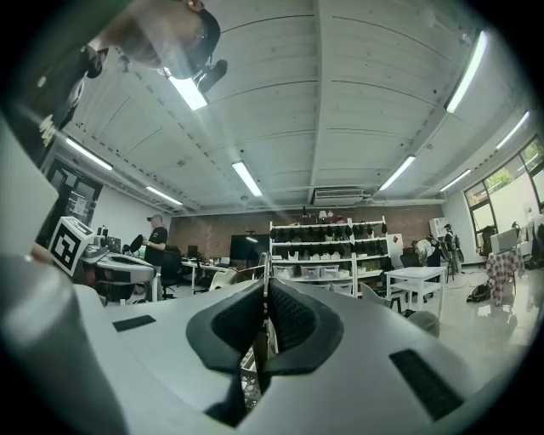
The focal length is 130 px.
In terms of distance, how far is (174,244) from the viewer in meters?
4.538

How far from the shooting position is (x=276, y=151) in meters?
2.168

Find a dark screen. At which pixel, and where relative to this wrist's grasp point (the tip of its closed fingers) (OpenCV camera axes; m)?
[245, 247], offset (-0.697, 0.845, 3.428)

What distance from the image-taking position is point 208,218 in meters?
4.530

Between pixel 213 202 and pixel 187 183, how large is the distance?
134.2cm

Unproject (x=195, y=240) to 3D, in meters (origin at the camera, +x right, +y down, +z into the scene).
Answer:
(-2.808, 0.908, 4.391)

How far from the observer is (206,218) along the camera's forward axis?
4.548m

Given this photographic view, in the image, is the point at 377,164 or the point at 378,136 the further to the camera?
the point at 377,164

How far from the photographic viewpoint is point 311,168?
2.561 m

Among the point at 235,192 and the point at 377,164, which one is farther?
the point at 235,192

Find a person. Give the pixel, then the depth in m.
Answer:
(157,242), 1.669 m

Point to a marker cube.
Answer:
(67, 242)

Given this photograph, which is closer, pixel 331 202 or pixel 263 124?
pixel 263 124

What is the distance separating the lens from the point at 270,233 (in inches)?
125.55

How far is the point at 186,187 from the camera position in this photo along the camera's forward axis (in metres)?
3.306

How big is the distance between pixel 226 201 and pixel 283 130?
3.145 metres

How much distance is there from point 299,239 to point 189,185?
3311 mm

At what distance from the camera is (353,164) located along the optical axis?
232.9cm

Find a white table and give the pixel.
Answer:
[416,276]

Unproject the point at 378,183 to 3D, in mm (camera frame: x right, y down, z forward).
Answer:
(2677, -788, 2590)

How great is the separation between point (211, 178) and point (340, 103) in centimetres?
297.3
